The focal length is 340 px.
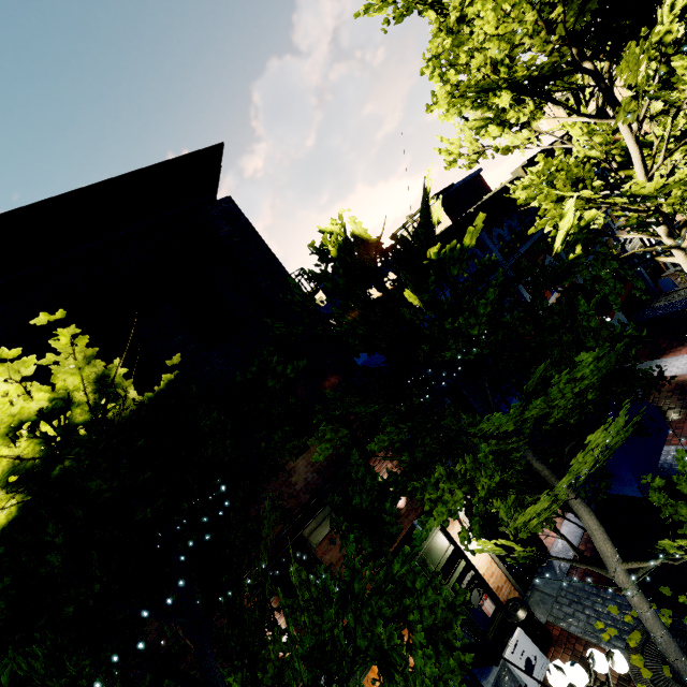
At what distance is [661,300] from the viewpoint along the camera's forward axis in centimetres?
1748

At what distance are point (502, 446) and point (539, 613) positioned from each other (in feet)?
22.6

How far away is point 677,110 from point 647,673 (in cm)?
1229

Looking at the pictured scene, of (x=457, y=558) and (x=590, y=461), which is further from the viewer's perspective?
(x=457, y=558)

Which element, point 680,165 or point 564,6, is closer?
point 564,6

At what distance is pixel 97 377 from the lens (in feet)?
9.25

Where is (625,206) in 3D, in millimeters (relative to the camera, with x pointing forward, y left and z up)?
(10141, -8318, 4040)

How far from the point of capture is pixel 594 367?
453cm

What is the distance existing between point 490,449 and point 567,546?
775 cm

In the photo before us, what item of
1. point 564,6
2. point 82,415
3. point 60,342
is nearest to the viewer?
point 60,342

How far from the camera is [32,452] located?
2.57 meters

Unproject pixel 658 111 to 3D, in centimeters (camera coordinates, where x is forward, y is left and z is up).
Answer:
(1065, -977, 720)

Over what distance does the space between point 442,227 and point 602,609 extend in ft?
164

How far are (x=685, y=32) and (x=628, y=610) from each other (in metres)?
13.1

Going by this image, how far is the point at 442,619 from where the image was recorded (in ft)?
12.8

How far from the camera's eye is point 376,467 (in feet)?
27.1

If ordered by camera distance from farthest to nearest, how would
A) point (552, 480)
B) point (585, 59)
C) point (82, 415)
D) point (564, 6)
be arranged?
point (585, 59)
point (564, 6)
point (552, 480)
point (82, 415)

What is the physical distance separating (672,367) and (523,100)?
36.8ft

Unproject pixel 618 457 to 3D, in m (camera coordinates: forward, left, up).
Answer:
(6.55, -5.25, -2.18)

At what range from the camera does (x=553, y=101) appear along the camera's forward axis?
9773mm

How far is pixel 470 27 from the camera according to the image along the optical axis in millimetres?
11000

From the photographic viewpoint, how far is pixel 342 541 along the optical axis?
4.32 m

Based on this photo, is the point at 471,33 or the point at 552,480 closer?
the point at 552,480
